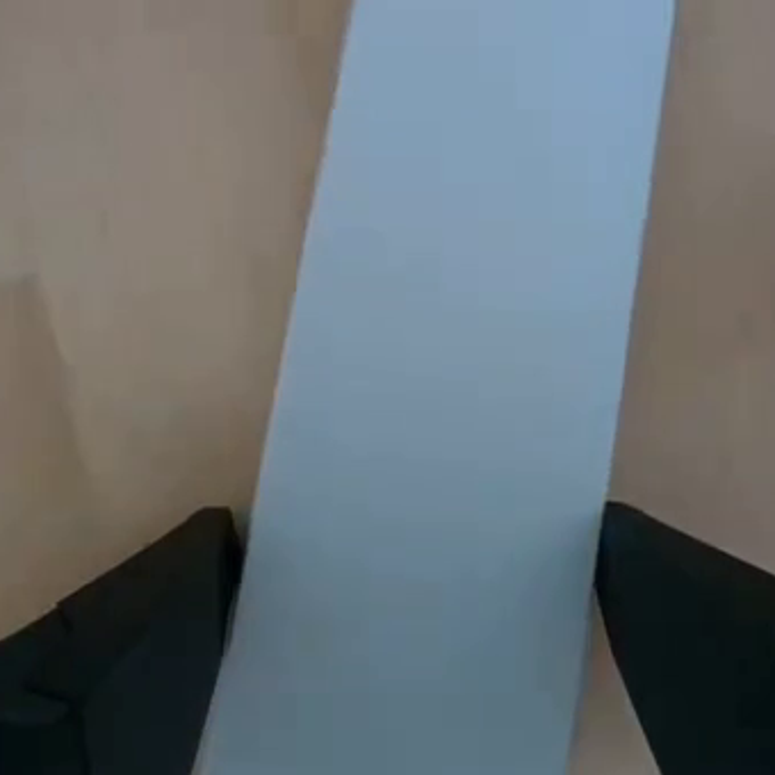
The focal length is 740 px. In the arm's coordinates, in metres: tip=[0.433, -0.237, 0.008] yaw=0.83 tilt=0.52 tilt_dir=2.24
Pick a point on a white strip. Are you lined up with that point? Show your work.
White strip: pixel (402, 687)
Spot straight below the gripper: (407, 546)
Offset right in the image ≈ -0.002 m
Offset up in the image ≈ -0.019 m
Image right, in the arm's axes = (cos(yaw), sin(yaw)) = (cos(0.83), sin(0.83)) = (0.675, 0.738)
Image up, in the arm's axes = (-sin(yaw), cos(yaw)) = (-0.738, 0.675)
Move = offset right × image right + offset up × image up = -0.002 × (0.675, 0.738) + (-0.019) × (-0.738, 0.675) = (0.013, -0.014) m
Goal = tip + move = (0.433, -0.237) + (0.013, -0.014) = (0.446, -0.251) m
Distance to move = √(0.013² + (-0.014)²) = 0.019 m
Lined up (within 0.02 m)? 0.019 < 0.02, so yes
